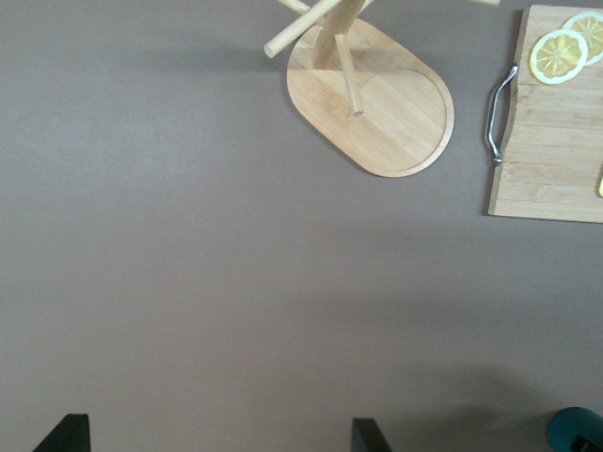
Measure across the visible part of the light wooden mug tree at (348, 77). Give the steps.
Real size ≈ 13.8 cm
Opposite edges: (301, 112), (397, 43)
Apparent size = √((397 - 301)² + (112 - 43)²) = 118 px
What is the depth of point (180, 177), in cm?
57.0
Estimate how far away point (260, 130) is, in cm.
55.6
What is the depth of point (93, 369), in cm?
62.8
